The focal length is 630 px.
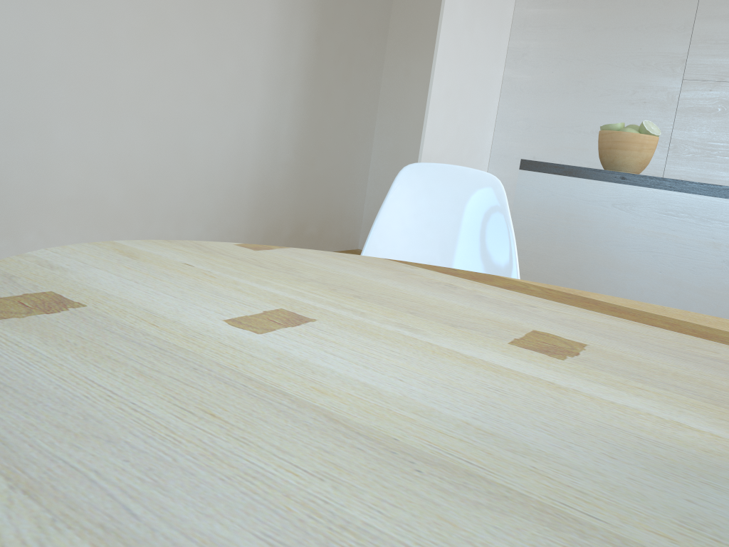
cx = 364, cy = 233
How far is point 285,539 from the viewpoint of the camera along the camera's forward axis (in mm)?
299

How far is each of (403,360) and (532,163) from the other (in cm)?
188

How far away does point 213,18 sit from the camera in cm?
384

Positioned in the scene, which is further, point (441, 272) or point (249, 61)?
point (249, 61)

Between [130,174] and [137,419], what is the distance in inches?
134

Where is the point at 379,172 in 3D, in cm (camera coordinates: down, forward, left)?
(-53, 553, -13)

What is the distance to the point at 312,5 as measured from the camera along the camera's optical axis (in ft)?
14.9

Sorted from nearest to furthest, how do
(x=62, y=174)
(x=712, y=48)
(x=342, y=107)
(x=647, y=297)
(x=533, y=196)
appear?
(x=647, y=297), (x=533, y=196), (x=62, y=174), (x=712, y=48), (x=342, y=107)

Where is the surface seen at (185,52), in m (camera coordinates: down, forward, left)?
(-1.07, 3.72, 1.06)

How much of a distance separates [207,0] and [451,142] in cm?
170

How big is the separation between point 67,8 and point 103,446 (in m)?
3.27

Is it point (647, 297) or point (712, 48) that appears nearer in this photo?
point (647, 297)

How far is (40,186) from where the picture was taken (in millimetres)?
3152

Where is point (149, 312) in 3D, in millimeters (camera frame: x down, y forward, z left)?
(77, 617, 211)

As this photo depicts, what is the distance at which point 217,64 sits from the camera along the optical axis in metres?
3.93

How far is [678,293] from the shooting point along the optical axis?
208 cm

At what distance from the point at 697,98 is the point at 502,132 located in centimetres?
118

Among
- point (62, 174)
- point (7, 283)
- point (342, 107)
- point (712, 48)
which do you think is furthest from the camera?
point (342, 107)

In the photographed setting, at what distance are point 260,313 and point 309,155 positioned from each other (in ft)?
14.0

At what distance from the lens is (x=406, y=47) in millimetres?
5335

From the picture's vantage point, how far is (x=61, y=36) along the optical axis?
3093mm

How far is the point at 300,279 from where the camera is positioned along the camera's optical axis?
33.5 inches

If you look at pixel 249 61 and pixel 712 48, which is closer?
pixel 712 48
